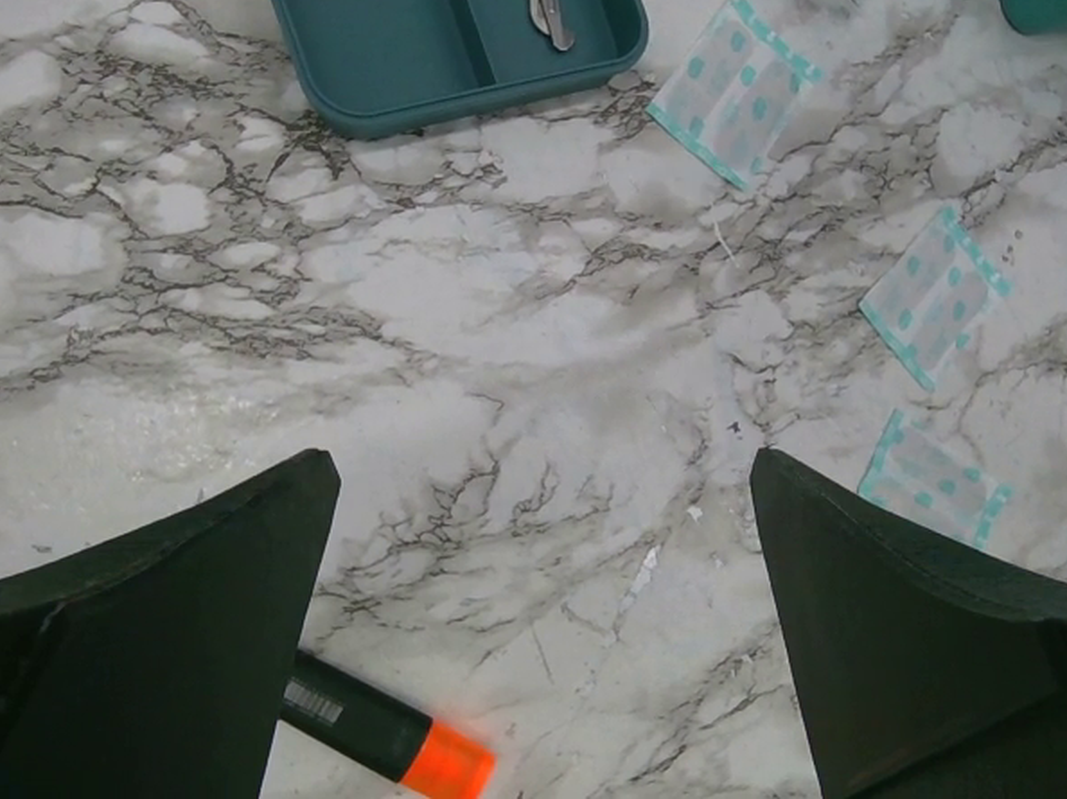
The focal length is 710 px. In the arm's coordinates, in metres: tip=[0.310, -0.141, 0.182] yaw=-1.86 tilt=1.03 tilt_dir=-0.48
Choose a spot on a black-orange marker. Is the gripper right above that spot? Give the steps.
Black-orange marker: pixel (396, 740)
Spot straight below the gripper: (445, 465)
Gap right in the image ≈ -0.018 m
Gap up in the image ≈ -0.110 m
Image right, in the arm's axes = (cos(yaw), sin(yaw)) = (cos(-1.86), sin(-1.86)) = (-0.285, -0.958)
Image up, in the arm's axes = (-sin(yaw), cos(yaw)) = (0.958, -0.285)
Move = gap right × image right + gap up × image up = -0.018 × (-0.285, -0.958) + (-0.110) × (0.958, -0.285) = (-0.100, 0.049) m
Target = tip + move = (0.310, -0.141) + (-0.100, 0.049) = (0.210, -0.092) m
Distance to move = √((-0.100)² + 0.049²) = 0.111 m
Lined up (within 0.02 m)? 0.111 ≥ 0.02, so no
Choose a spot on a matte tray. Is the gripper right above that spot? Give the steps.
Matte tray: pixel (412, 35)
Spot straight below the gripper: (445, 465)
Gap right in the image ≈ -0.020 m
Gap up in the image ≈ 0.192 m
Image right, in the arm's axes = (cos(yaw), sin(yaw)) = (cos(-1.86), sin(-1.86)) = (-0.285, -0.958)
Image up, in the arm's axes = (-sin(yaw), cos(yaw)) = (0.958, -0.285)
Move = gap right × image right + gap up × image up = -0.020 × (-0.285, -0.958) + 0.192 × (0.958, -0.285) = (0.190, -0.036) m
Target = tip + move = (0.310, -0.141) + (0.190, -0.036) = (0.500, -0.177) m
Distance to move = √(0.190² + (-0.036)²) = 0.193 m
Lined up (within 0.02 m)? 0.193 ≥ 0.02, so no
